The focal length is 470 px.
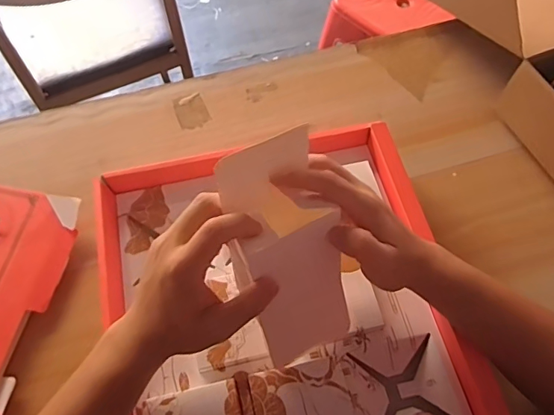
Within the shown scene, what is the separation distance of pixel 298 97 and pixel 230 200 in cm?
34.0

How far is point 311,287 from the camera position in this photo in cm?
39.1

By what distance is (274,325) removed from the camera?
1.284 ft

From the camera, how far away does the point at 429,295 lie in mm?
423

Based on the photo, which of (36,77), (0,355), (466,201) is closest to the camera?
(0,355)

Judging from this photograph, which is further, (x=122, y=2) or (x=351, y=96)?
(x=122, y=2)

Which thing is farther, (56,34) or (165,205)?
(56,34)

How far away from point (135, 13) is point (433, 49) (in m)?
0.850

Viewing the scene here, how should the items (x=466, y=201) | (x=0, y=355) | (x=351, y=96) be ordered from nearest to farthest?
(x=0, y=355)
(x=466, y=201)
(x=351, y=96)

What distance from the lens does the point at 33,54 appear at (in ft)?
3.741

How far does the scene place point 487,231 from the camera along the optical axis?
582 millimetres

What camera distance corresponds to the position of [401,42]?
27.52 inches

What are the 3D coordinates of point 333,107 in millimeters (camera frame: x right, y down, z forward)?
(79, -140, 662)

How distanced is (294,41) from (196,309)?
156.4 centimetres

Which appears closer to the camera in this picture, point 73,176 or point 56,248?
point 56,248

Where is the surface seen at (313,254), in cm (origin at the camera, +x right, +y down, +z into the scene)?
(3.0, 3.7, 38.1)

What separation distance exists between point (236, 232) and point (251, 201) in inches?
1.37

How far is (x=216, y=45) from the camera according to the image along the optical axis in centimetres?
173.0

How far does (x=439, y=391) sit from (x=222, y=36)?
1.576m

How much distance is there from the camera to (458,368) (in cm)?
45.3

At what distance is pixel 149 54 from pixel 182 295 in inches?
37.87

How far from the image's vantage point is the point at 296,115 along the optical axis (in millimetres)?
653

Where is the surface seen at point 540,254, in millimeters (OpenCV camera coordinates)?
(316, 57, 569)
